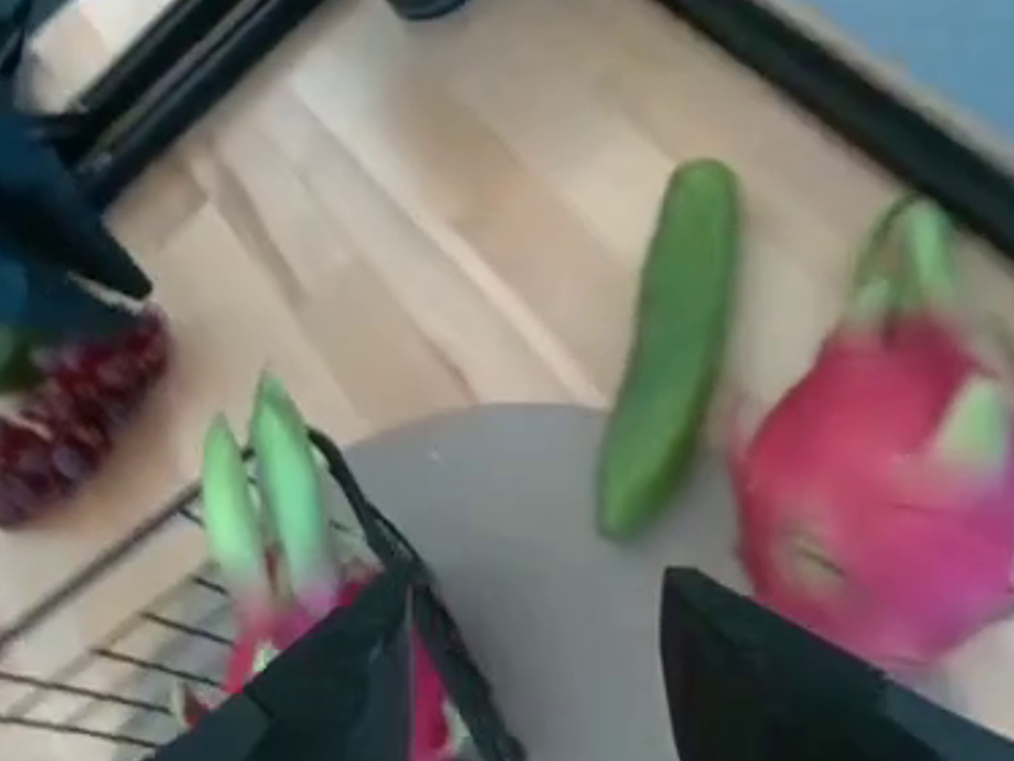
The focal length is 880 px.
Which of the green cucumber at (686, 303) or the pink dragon fruit at (884, 466) would come nearer the other if slid rightward in the camera's view? Answer: the green cucumber
If something struck the basket at (63, 697) on its right as seen in the photo, would the basket at (63, 697) move toward the edge or the middle of the frame? Answer: the edge
If the robot shifts sideways to the camera's left, does it go away from or toward the green cucumber? Answer: away from
Suppose the planner mirrors the frame horizontally. Which side, left or right, holds the basket at (63, 697)? Answer: right
If each object's y is its pixel distance from the top edge of the image, which is nearer zero, the pink dragon fruit at (884, 466) or the green cucumber? Answer: the green cucumber
